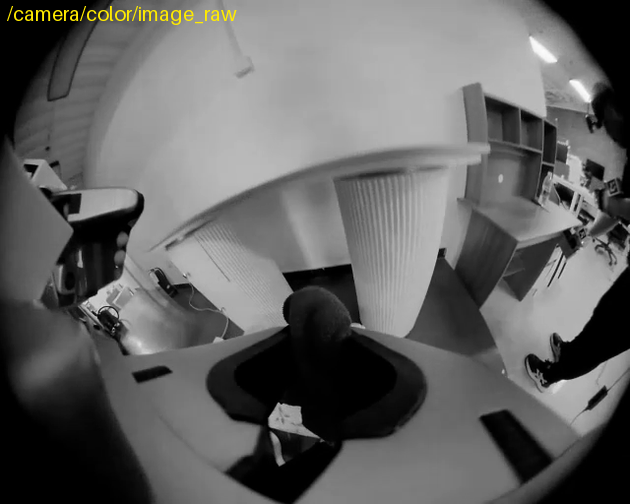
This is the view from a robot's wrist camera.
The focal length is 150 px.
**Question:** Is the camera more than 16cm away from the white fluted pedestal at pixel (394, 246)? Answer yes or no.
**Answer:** Yes

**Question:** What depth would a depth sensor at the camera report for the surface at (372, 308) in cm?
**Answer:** 52.8

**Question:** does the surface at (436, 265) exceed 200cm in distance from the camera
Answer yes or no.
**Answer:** No

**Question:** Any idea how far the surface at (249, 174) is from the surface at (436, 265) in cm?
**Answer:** 130.8

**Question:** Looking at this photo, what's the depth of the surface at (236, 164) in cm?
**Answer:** 65.9

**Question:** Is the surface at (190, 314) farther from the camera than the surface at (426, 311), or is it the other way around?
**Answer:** surface at (190, 314)

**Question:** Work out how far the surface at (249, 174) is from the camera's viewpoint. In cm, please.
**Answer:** 69.1

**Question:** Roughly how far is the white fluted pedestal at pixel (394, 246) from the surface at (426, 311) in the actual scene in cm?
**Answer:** 63.6

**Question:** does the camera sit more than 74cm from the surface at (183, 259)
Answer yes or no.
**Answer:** No

